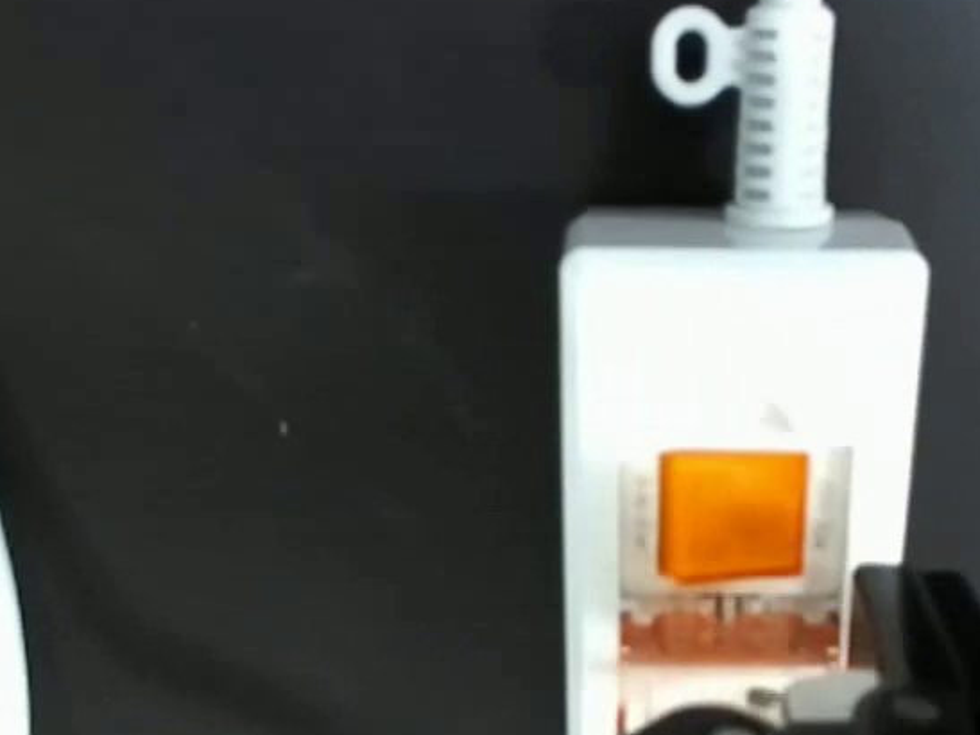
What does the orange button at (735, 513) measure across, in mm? about 21 mm
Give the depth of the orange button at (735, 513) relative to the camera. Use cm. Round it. about 18 cm
